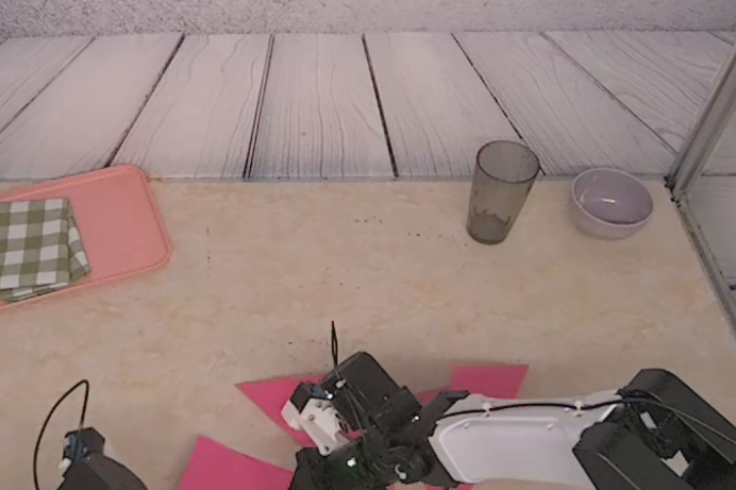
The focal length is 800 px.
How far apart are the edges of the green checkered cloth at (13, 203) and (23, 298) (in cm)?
15.8
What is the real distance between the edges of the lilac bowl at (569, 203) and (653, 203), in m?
0.118
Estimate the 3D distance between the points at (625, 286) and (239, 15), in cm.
65.0
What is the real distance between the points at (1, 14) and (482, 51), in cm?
65.1
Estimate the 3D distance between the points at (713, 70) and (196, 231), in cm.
76.3
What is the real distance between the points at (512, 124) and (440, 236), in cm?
20.8
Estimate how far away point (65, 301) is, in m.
1.096
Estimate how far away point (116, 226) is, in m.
1.186
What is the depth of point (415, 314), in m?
1.082
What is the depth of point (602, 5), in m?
1.053
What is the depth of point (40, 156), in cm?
124.1
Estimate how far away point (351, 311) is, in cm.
108.9
